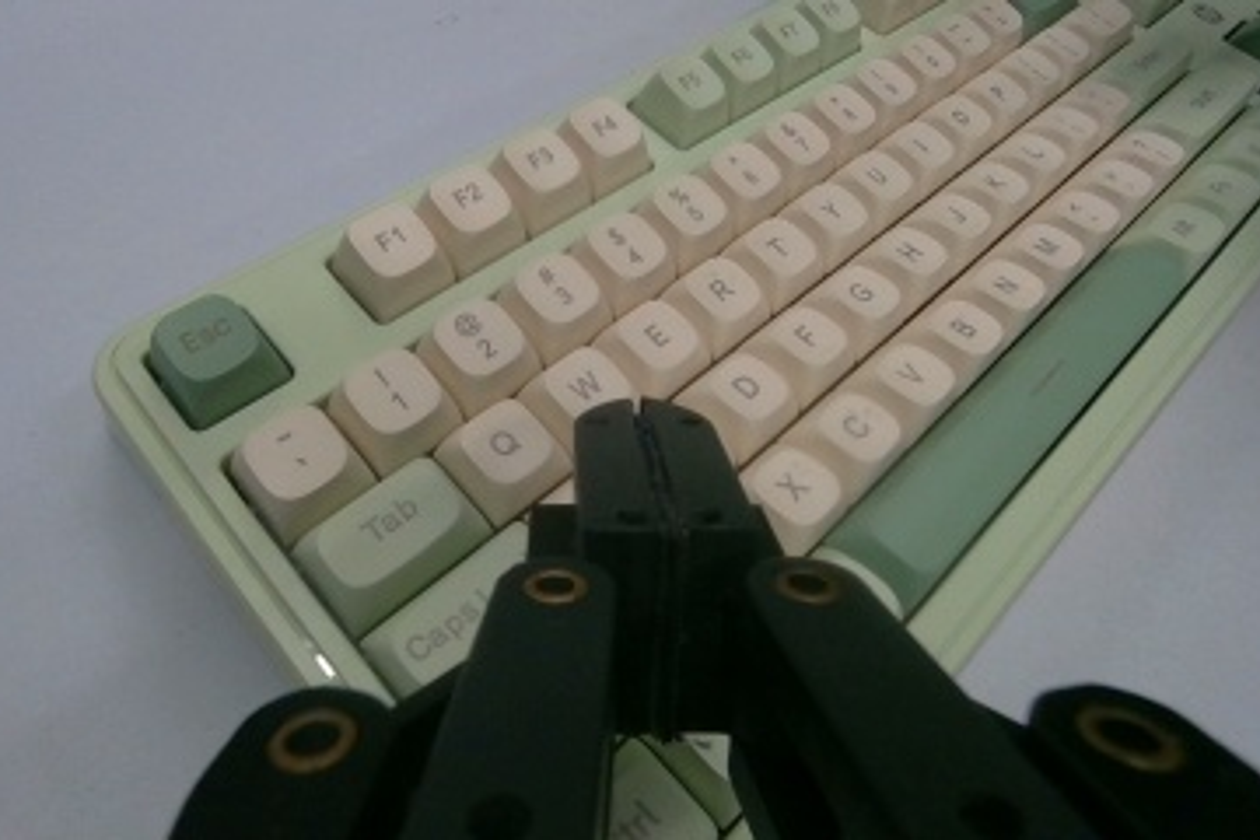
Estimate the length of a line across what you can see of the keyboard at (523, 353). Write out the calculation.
Physical span ≈ 24.3 cm
Edges: (95, 378), (1231, 314)
Span in the image = √((1231 − 95)² + (378 − 314)²) = 1138 px
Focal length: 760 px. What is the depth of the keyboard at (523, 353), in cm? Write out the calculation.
Distance = focal length × physical span / span in the image = 760 × 24.3 / 1138 = 16.2 cm
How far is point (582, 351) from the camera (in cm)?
14.2
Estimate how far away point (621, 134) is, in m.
0.167
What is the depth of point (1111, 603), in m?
0.155
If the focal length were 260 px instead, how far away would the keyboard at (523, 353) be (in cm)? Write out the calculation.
Distance = focal length × physical span / span in the image = 260 × 24.3 / 1138 = 5.6 cm
